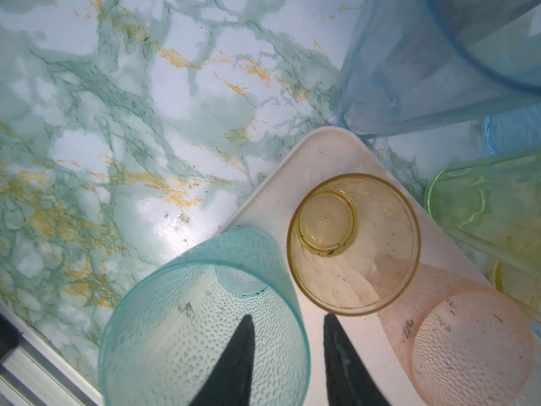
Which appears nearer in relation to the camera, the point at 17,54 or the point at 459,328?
the point at 459,328

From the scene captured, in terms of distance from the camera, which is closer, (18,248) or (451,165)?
(451,165)

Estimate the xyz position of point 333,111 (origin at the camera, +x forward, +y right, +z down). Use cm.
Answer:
(19.3, 5.6, -7.5)

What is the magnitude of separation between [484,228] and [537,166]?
4.3cm

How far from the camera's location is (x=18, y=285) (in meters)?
0.21

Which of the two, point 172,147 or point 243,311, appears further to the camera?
point 172,147

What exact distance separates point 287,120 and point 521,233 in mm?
165

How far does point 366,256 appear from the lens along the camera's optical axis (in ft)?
0.54

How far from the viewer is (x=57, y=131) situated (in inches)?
8.02

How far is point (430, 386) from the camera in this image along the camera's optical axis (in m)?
0.14

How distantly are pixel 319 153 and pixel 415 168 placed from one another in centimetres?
8.8

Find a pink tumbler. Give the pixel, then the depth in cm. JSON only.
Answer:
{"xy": [465, 338], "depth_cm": 15.9}

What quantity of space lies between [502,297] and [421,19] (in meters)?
0.14

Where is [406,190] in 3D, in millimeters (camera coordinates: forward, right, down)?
(191, 120, -10)

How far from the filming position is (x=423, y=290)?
0.13 m

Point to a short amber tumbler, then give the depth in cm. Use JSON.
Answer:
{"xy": [356, 246], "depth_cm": 18.0}

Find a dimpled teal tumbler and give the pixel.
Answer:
(169, 333)

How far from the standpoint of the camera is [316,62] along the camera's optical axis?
0.623 ft

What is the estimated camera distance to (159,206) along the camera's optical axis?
0.21 metres

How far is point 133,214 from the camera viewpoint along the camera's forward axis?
0.680 ft
